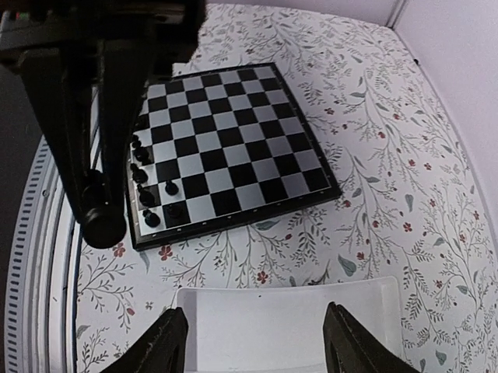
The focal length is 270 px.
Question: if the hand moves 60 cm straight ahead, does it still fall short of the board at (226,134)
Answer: No.

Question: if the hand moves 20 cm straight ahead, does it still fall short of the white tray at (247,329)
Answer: No.

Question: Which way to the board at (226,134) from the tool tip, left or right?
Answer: Left.

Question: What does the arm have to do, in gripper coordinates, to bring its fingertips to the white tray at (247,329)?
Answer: Left by 0.3 cm, down by 18.4 cm, forward by 11.7 cm.

